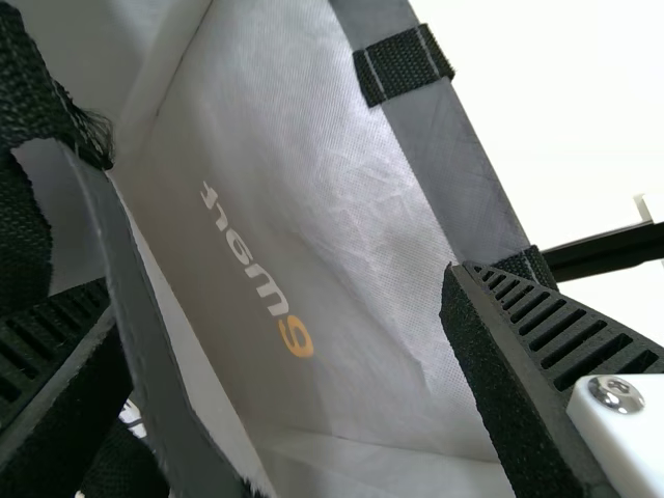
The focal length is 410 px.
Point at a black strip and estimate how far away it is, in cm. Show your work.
Pixel: (405, 62)
Edges: (359, 80), (440, 50)
Size in the image = sqrt((440 - 359)^2 + (80 - 50)^2) = 86 px
Physical size: about 3.5 cm
Depth = focal length * physical size / size in the image = 410 * 3.5 / 86 = 16.7 cm
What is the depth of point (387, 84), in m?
0.175
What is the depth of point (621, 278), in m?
0.435
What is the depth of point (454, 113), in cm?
16.9
